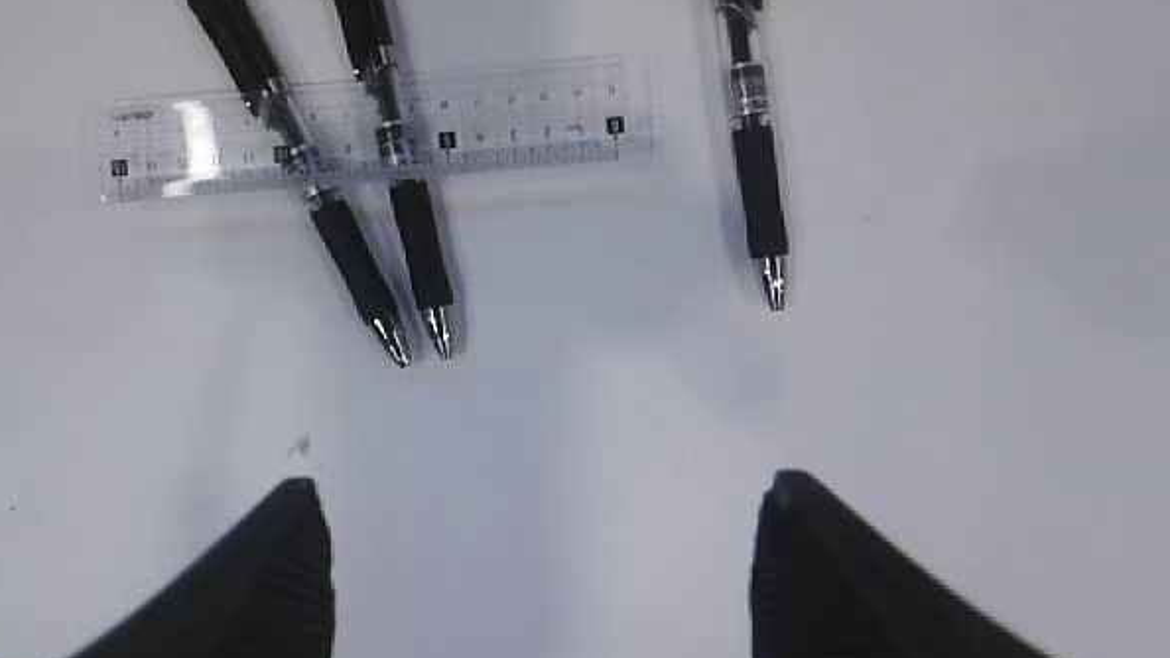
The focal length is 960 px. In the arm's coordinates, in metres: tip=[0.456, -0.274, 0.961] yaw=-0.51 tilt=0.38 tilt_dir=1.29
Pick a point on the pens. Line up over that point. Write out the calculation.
Pens: at (392, 158)
Spot straight below the gripper: (575, 352)
Offset right in the picture ≈ -0.054 m
Offset up in the picture ≈ 0.058 m
Picture right, in the arm's axes = (cos(yaw), sin(yaw)) = (cos(-0.51), sin(-0.51)) = (0.873, -0.488)
Picture up, in the arm's axes = (-sin(yaw), cos(yaw)) = (0.488, 0.873)
Move = offset right × picture right + offset up × picture up = -0.054 × (0.873, -0.488) + 0.058 × (0.488, 0.873) = (-0.019, 0.077) m
Goal = tip + move = (0.456, -0.274) + (-0.019, 0.077) = (0.437, -0.197) m
Length of the move = √((-0.019)² + 0.077²) = 0.079 m
Lined up before moving (within 0.02 m)? 0.079 ≥ 0.02, so no
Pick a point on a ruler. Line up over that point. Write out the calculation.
Ruler: at (499, 113)
Spot straight below the gripper: (575, 352)
Offset right in the picture ≈ -0.022 m
Offset up in the picture ≈ 0.072 m
Picture right, in the arm's axes = (cos(yaw), sin(yaw)) = (cos(-0.51), sin(-0.51)) = (0.873, -0.488)
Picture up, in the arm's axes = (-sin(yaw), cos(yaw)) = (0.488, 0.873)
Move = offset right × picture right + offset up × picture up = -0.022 × (0.873, -0.488) + 0.072 × (0.488, 0.873) = (0.016, 0.074) m
Goal = tip + move = (0.456, -0.274) + (0.016, 0.074) = (0.472, -0.200) m
Length of the move = √(0.016² + 0.074²) = 0.076 m
Lined up before moving (within 0.02 m)? 0.076 ≥ 0.02, so no
